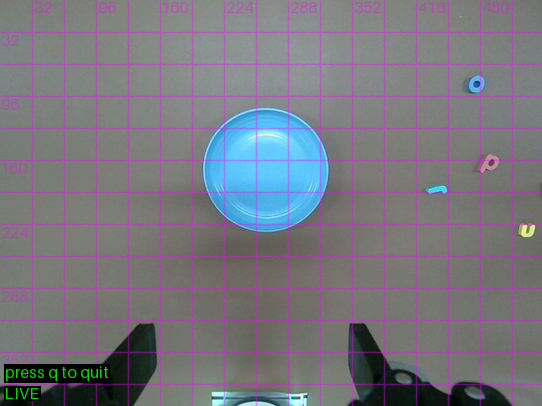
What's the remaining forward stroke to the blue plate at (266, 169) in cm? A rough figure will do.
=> 38 cm.
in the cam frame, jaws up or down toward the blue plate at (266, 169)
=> Up.
